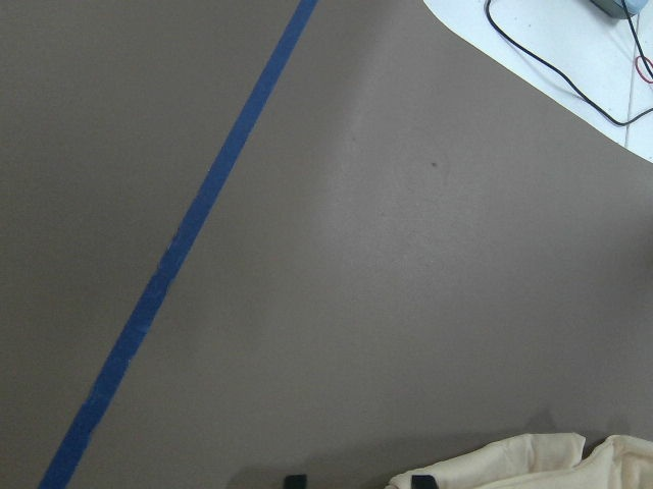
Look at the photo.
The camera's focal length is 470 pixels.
From the camera, how far is point (43, 343)? [m] Answer in a sentence.
=> That's 0.206 meters.
From the camera, how far is the shirt at (530, 463)? [m] Answer in a sentence.
=> That's 0.283 meters.
From the camera, how far is point (542, 263)? [m] Answer in a sentence.
=> That's 0.331 meters.
From the camera, how far is point (79, 343)? [m] Answer in a sentence.
=> That's 0.211 meters.
